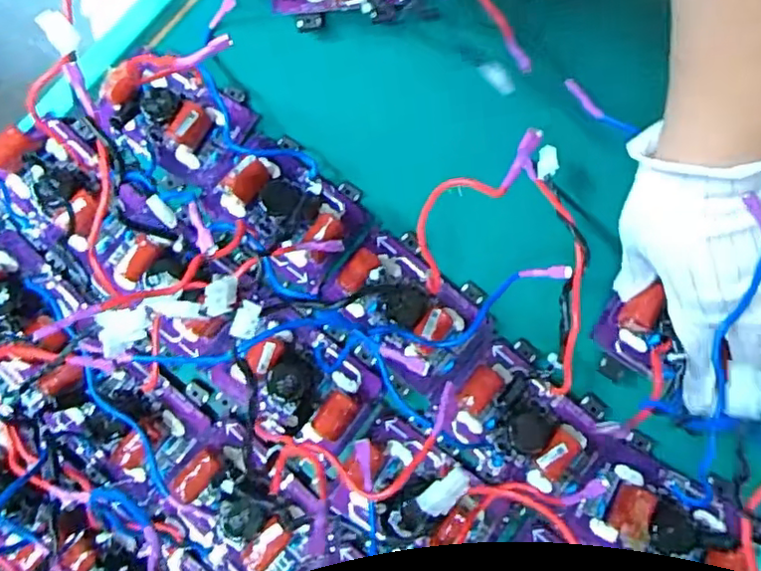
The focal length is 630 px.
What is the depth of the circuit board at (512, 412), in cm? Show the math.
Edges: (461, 385), (580, 487)
True size ≈ 9.3 cm
Size in the image = √((580 − 461)² + (487 − 385)²) = 157 px
Depth = focal length × true size ÷ size in the image = 630 × 9.3 ÷ 157 = 37.3 cm
